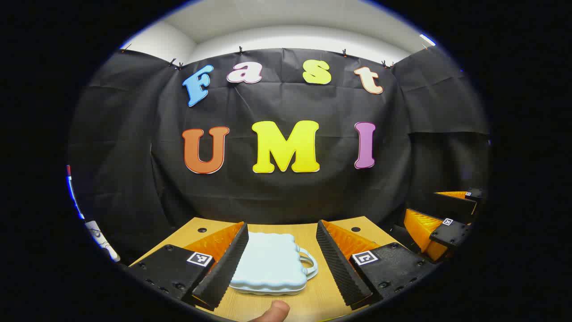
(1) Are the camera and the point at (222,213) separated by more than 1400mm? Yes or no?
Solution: No
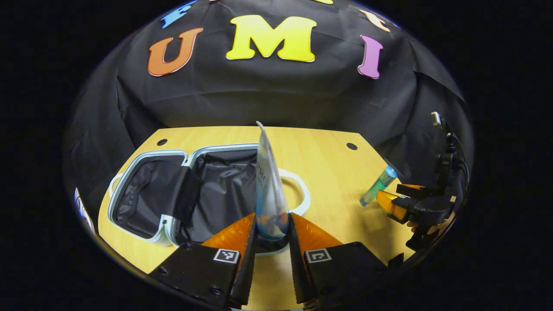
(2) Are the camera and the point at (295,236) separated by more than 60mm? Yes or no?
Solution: Yes
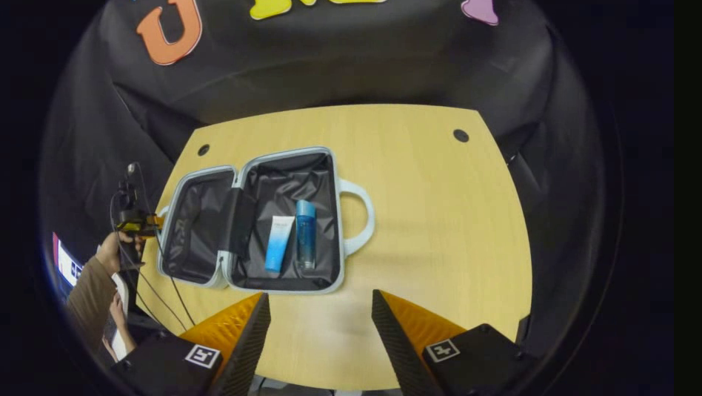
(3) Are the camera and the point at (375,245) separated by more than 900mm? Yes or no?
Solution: No
